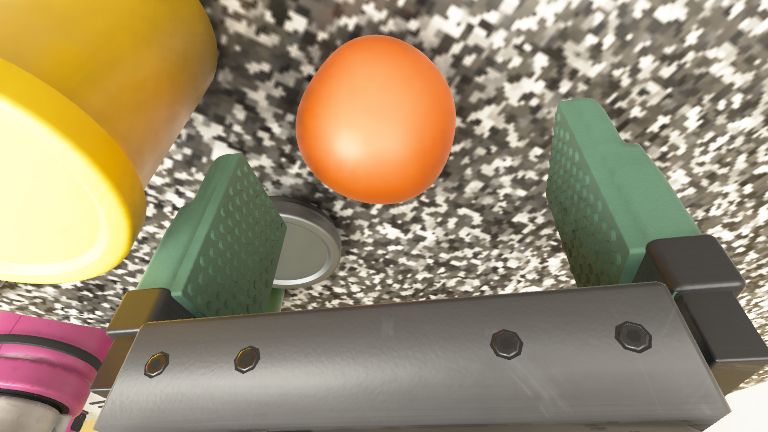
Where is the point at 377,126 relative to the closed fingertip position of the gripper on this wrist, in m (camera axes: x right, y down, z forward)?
(-0.007, -0.012, -0.019)

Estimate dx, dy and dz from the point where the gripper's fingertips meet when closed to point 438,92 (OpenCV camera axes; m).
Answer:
(0.012, -0.025, -0.007)

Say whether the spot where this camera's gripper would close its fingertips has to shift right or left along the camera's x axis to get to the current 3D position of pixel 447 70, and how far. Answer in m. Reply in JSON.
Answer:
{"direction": "right", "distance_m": 0.019}

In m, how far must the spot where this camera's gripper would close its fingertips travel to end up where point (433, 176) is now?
0.011

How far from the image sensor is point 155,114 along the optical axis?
10.3 centimetres

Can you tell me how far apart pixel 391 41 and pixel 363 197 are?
50mm

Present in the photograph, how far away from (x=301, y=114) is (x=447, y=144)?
0.048m

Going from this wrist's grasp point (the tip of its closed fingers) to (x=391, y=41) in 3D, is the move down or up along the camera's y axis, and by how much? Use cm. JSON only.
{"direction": "up", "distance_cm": 4.1}

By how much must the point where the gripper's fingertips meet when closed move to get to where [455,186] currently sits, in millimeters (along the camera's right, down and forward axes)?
(31, -1, 67)

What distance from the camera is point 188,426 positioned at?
0.204 feet

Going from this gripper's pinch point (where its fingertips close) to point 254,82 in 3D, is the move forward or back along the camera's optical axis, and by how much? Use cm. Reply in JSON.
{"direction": "forward", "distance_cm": 2.4}

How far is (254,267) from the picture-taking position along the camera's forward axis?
4.88 inches

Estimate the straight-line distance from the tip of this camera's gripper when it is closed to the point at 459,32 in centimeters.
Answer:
5.8

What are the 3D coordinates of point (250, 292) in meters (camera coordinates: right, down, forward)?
(-0.040, 0.023, 0.119)

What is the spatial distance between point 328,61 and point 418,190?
0.050 meters

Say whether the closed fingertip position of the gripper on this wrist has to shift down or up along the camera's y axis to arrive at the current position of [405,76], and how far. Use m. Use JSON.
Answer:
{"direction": "up", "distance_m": 0.027}

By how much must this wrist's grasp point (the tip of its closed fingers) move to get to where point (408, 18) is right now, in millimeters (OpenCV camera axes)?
(3, -56, 8)

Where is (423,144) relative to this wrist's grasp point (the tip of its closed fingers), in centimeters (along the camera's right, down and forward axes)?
(0.7, -0.8, -1.3)

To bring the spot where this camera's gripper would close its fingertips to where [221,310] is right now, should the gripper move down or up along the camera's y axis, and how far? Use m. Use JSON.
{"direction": "down", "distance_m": 0.039}

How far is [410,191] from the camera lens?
0.127 m
